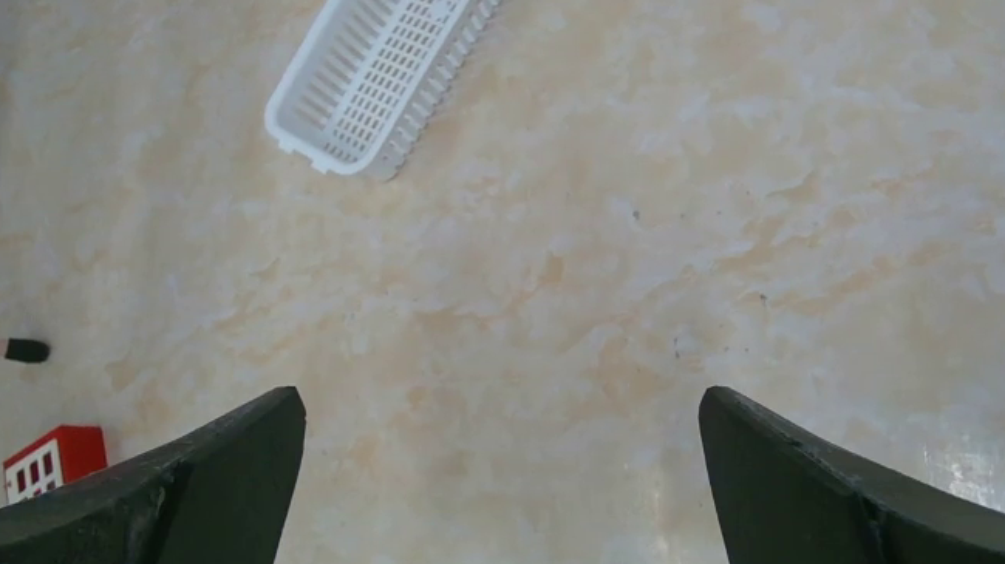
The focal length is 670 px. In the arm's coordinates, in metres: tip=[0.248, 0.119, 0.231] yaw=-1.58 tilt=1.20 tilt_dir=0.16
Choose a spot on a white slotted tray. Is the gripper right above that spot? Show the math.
White slotted tray: at (405, 13)
Where the gripper would land: (673, 463)
Error right in the image ≈ -0.165 m
Error up in the image ≈ 0.315 m
Image right, in the arm's axes = (cos(yaw), sin(yaw)) = (cos(-1.58), sin(-1.58)) = (-0.009, -1.000)
Image up, in the arm's axes = (-sin(yaw), cos(yaw)) = (1.000, -0.009)
Move = error right × image right + error up × image up = -0.165 × (-0.009, -1.000) + 0.315 × (1.000, -0.009) = (0.316, 0.162) m
Target = tip + move = (0.248, 0.119) + (0.316, 0.162) = (0.564, 0.281) m
Distance to move = √(0.316² + 0.162²) = 0.355 m
Lined up (within 0.02 m)? 0.355 ≥ 0.02, so no
